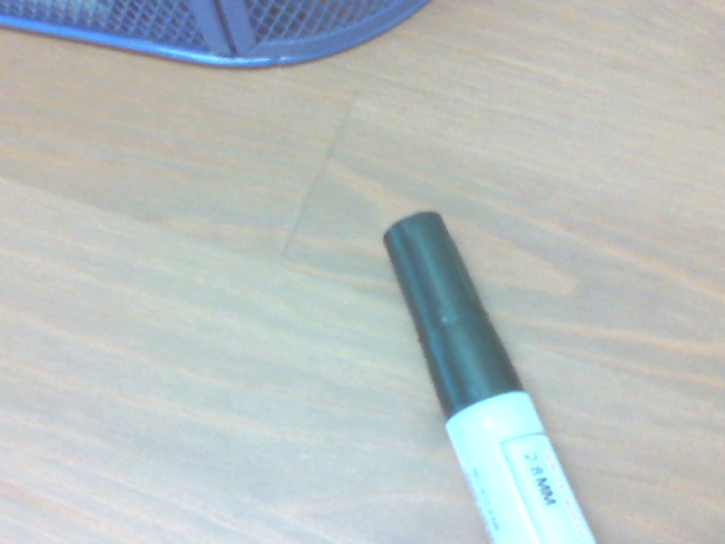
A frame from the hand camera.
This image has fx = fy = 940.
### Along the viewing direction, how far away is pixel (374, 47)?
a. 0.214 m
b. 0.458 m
a

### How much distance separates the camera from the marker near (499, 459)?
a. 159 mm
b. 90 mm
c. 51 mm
a

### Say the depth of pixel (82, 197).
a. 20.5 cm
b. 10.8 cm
a

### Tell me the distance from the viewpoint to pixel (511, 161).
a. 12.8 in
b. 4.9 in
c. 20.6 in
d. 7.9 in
d

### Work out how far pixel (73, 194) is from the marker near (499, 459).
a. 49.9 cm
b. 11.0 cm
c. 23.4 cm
b

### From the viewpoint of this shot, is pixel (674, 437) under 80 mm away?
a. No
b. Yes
a

